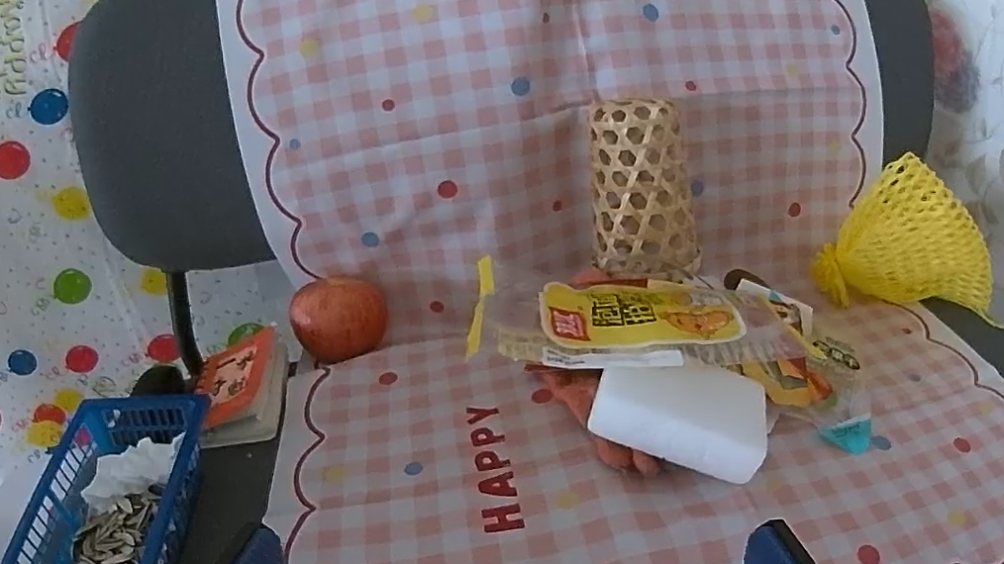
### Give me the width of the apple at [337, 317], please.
Something like 7.8 centimeters.

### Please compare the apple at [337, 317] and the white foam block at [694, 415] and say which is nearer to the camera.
The white foam block, it seems.

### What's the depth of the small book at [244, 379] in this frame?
Close to 43.0 centimeters.

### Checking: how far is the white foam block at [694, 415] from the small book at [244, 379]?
That's roughly 32.0 centimeters.

